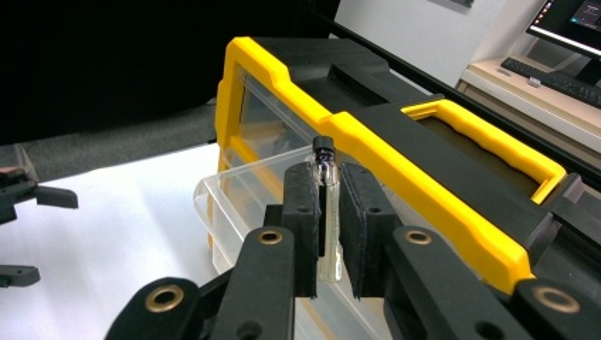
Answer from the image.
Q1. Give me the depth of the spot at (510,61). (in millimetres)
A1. That's 1312 mm.

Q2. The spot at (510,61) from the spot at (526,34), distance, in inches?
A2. My estimate is 8.0 in.

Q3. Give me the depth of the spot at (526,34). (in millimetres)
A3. It's roughly 1384 mm from the lens.

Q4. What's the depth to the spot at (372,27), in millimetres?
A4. The spot at (372,27) sits about 1394 mm away.

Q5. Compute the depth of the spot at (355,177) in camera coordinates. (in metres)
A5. I'd estimate 0.095 m.

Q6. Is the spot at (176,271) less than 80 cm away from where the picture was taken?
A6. Yes

